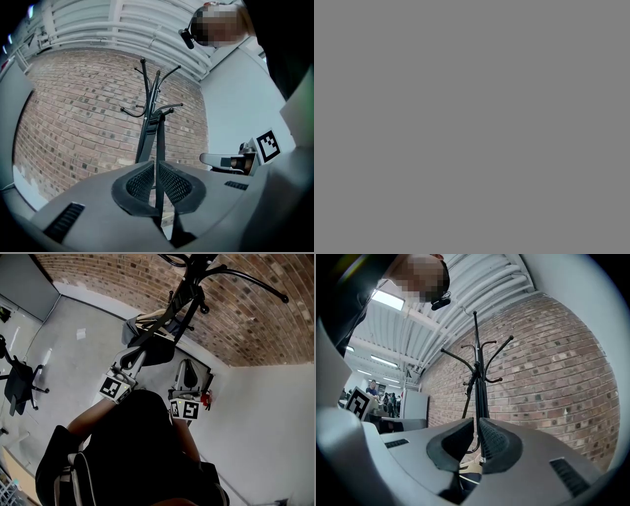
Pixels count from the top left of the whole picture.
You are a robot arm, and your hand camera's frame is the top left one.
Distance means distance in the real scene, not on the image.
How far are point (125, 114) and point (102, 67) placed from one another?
2.324 ft

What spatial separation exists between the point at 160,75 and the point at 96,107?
0.894m

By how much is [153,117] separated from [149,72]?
90.6 cm

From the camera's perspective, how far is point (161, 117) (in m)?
0.292

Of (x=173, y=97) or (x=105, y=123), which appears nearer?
(x=105, y=123)

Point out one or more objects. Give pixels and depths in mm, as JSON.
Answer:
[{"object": "coat rack", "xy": [150, 108], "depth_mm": 353}]

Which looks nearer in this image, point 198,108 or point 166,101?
point 166,101

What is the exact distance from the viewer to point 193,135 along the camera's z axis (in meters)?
0.840

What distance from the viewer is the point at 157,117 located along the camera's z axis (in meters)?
0.273

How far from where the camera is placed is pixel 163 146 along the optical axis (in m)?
0.272

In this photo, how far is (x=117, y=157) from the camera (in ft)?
1.651

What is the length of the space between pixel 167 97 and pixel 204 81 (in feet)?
3.606

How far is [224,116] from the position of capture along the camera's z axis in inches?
31.01

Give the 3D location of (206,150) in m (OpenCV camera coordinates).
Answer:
(0.666, 0.333, 0.863)

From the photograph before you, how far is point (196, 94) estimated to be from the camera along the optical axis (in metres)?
1.135

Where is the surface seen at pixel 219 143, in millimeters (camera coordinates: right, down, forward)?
(805, 243, 778)

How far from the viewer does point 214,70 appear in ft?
3.353
